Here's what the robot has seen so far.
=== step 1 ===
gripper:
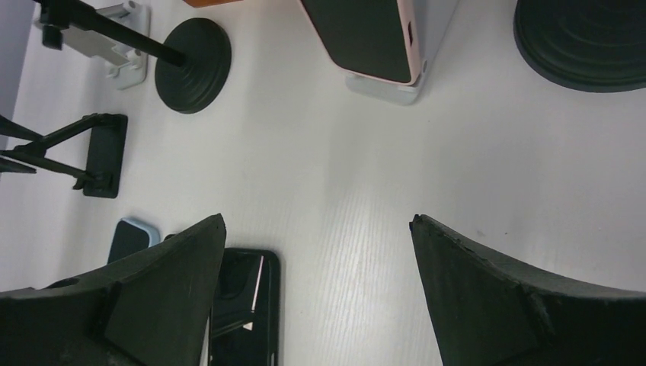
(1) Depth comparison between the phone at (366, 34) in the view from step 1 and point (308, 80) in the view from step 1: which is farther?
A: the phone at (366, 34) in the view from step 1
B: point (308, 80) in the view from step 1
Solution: B
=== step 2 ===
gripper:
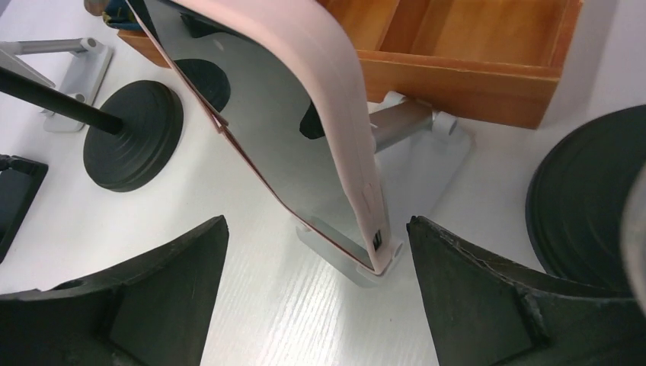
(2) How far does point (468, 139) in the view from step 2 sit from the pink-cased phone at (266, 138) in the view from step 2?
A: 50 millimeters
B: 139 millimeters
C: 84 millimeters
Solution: B
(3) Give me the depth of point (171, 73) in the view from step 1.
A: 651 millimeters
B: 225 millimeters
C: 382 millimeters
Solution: C
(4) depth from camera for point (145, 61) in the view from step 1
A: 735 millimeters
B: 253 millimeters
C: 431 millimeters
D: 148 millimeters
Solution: C
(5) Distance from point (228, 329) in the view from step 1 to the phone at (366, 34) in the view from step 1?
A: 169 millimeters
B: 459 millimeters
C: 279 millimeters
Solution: C
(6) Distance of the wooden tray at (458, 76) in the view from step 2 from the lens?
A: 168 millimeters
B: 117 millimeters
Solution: A
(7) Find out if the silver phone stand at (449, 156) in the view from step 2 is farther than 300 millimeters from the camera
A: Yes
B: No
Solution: B
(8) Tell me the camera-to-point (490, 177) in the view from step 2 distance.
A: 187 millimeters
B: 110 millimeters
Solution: A
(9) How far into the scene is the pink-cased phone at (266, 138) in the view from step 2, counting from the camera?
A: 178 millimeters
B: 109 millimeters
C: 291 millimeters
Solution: B
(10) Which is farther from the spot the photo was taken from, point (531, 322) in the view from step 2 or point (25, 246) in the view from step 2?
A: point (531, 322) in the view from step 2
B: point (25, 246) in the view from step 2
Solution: B
